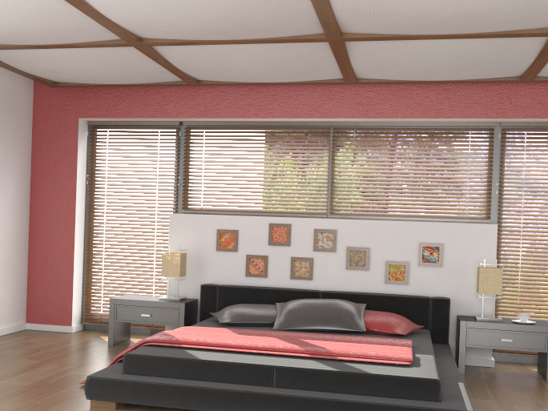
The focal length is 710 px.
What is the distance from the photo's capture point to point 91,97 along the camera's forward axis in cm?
689

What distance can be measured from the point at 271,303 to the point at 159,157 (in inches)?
73.5

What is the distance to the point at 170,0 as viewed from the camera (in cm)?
396

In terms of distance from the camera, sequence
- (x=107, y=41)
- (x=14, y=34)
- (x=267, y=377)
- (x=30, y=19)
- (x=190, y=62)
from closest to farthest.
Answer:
1. (x=267, y=377)
2. (x=30, y=19)
3. (x=14, y=34)
4. (x=107, y=41)
5. (x=190, y=62)

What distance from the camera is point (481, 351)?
6031 mm

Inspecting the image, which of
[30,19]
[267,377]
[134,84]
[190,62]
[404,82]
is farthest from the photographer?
[134,84]

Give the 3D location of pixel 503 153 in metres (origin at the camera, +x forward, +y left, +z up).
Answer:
(6.34, -2.00, 0.45)

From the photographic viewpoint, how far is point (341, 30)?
4.66 metres

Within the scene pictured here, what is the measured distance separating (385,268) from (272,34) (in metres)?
2.45

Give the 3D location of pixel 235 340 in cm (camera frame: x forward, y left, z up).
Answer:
(456, 25, -87)

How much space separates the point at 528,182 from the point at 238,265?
8.66 feet

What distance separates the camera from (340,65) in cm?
552

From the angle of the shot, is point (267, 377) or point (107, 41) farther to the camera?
point (107, 41)

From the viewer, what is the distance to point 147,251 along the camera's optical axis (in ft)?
22.7

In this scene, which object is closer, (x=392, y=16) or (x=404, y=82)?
(x=392, y=16)

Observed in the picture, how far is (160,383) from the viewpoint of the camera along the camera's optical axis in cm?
400

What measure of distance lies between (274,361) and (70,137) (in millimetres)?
3756

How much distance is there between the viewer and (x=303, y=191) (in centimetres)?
671

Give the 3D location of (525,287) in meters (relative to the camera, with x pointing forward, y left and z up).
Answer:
(6.26, -2.18, -0.71)

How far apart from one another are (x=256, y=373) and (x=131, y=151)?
3602 millimetres

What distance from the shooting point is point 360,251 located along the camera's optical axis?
6.25 meters

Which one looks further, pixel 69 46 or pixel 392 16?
pixel 69 46

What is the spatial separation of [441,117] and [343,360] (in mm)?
2807
